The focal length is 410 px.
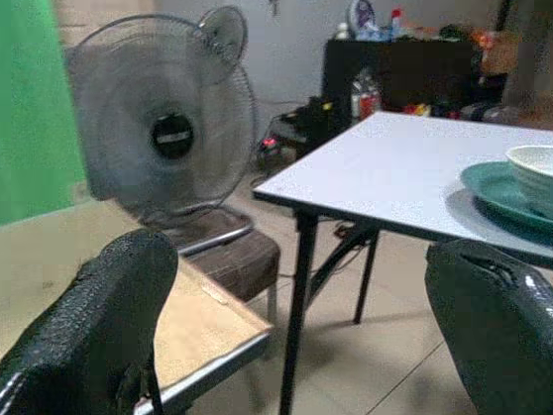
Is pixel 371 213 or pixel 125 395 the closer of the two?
pixel 125 395

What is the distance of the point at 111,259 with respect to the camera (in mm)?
77

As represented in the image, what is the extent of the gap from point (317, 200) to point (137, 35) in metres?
0.527

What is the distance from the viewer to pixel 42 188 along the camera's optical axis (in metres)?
0.513

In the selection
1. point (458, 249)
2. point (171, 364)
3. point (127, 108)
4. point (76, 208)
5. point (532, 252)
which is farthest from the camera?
point (127, 108)

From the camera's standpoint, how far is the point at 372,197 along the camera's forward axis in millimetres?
573

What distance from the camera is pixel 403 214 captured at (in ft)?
1.701

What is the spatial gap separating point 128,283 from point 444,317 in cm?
6.9

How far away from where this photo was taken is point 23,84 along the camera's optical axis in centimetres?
46.6

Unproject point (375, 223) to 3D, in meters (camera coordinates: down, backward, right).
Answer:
(0.020, -0.514, 0.125)

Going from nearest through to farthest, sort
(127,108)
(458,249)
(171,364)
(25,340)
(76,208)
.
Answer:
(25,340), (458,249), (171,364), (76,208), (127,108)

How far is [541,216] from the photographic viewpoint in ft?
1.558

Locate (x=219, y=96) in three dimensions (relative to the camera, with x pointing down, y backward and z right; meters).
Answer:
(-0.250, -0.914, -0.129)

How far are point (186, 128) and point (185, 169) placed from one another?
9.0cm

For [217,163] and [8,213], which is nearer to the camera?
[8,213]

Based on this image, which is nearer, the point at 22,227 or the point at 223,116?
the point at 22,227

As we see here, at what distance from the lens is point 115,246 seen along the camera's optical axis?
0.082 m

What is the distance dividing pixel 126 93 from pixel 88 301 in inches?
32.38

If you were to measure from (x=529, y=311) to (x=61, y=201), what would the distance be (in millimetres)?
570

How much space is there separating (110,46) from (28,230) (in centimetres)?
44.7

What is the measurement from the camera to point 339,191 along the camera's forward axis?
59.6cm

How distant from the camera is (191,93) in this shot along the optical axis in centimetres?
87.6

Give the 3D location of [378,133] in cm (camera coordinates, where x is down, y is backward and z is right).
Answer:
(-16.4, -90.4, 22.5)
